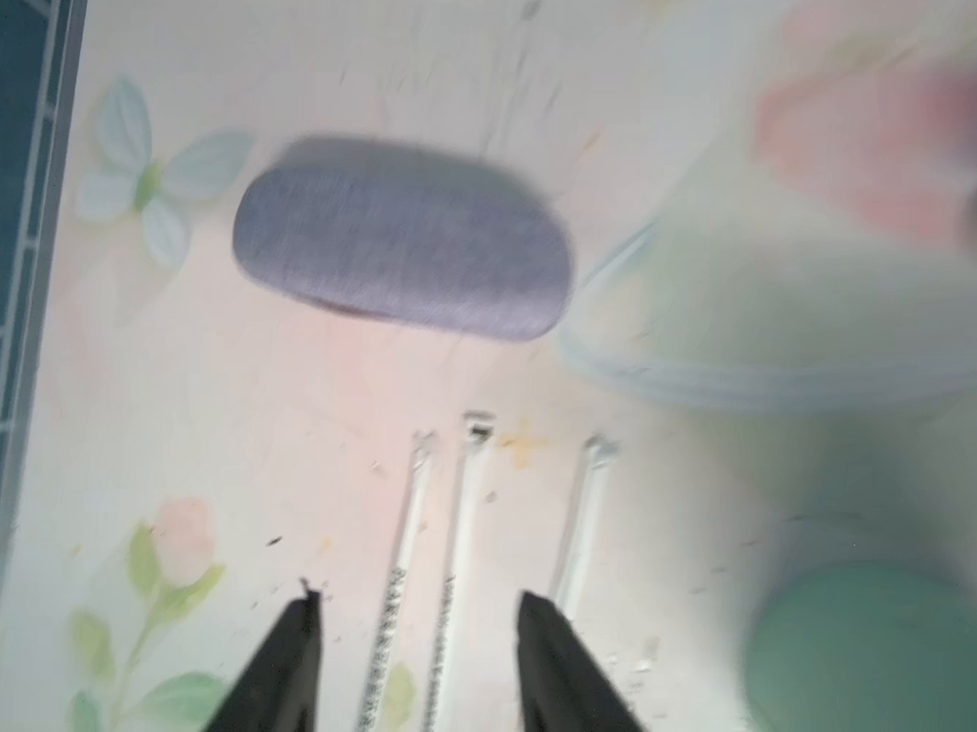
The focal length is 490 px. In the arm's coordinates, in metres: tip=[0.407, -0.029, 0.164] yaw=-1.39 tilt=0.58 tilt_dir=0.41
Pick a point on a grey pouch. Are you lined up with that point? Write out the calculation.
Grey pouch: at (397, 239)
Where the gripper would land: (460, 467)
Error right in the picture ≈ -0.024 m
Error up in the picture ≈ 0.098 m
Picture right, in the arm's axes = (cos(yaw), sin(yaw)) = (cos(-1.39), sin(-1.39)) = (0.180, -0.984)
Picture up, in the arm's axes = (-sin(yaw), cos(yaw)) = (0.984, 0.180)
Move = error right × picture right + error up × picture up = -0.024 × (0.180, -0.984) + 0.098 × (0.984, 0.180) = (0.092, 0.041) m
Target = tip + move = (0.407, -0.029) + (0.092, 0.041) = (0.499, 0.012) m
Length of the move = √(0.092² + 0.041²) = 0.101 m
Lined up (within 0.02 m)? 0.101 ≥ 0.02, so no
